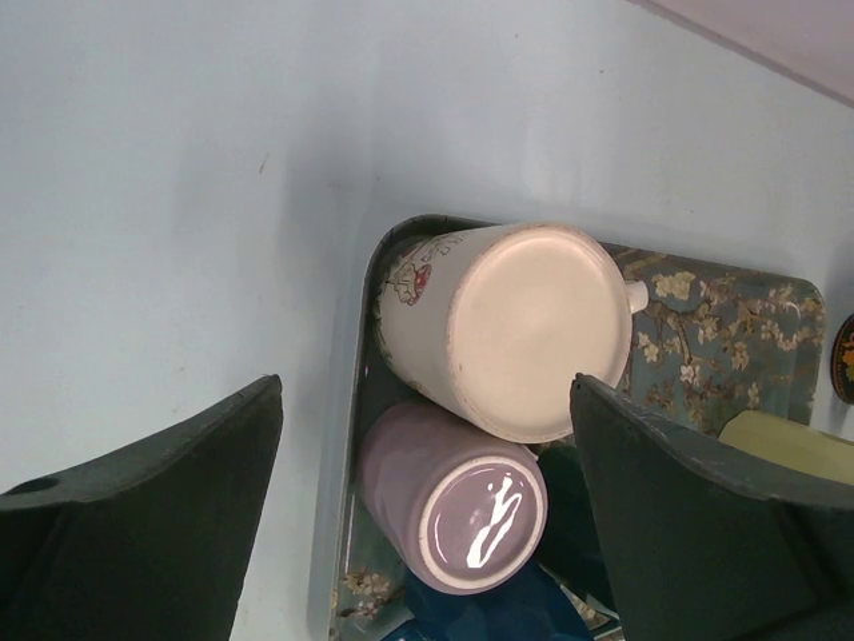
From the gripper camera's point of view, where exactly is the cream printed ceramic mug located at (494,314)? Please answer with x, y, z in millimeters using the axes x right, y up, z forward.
(27, 4, 228)
